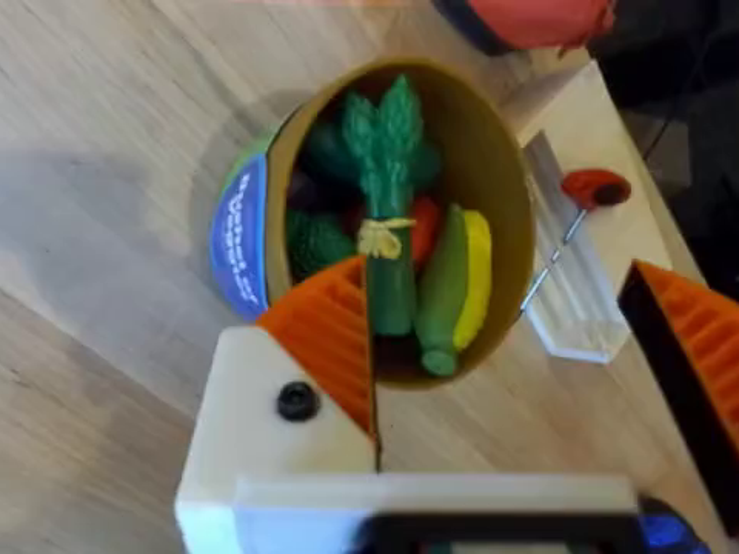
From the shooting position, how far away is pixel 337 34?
1.127ft

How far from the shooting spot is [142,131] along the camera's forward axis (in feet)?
0.886

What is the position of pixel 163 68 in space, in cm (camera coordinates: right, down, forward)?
(-10.2, -10.3, 27.8)

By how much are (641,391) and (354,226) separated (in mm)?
389

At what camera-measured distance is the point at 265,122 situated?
0.310 m

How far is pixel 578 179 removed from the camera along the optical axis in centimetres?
38.1

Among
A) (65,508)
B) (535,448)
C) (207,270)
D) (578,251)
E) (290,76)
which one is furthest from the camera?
(535,448)

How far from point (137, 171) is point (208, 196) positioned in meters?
0.036

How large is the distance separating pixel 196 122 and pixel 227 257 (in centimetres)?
8.1

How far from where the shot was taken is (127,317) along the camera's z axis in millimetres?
261

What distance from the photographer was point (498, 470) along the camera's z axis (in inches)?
15.88

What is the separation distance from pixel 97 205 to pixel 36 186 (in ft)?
0.083

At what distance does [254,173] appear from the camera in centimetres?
23.7

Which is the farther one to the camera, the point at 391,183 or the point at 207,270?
the point at 207,270

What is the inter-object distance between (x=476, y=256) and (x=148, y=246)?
0.158 meters

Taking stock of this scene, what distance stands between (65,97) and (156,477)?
18.0cm

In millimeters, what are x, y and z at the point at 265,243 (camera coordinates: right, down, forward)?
(-40, -13, 216)

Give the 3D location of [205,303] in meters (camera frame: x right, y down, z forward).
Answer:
(-0.083, 0.014, 0.283)

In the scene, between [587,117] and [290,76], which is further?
[587,117]

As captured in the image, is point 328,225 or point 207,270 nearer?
point 328,225

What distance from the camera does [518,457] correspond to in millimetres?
416

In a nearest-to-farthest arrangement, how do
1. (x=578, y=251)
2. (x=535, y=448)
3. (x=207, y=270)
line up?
(x=207, y=270)
(x=578, y=251)
(x=535, y=448)

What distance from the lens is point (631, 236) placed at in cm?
43.1
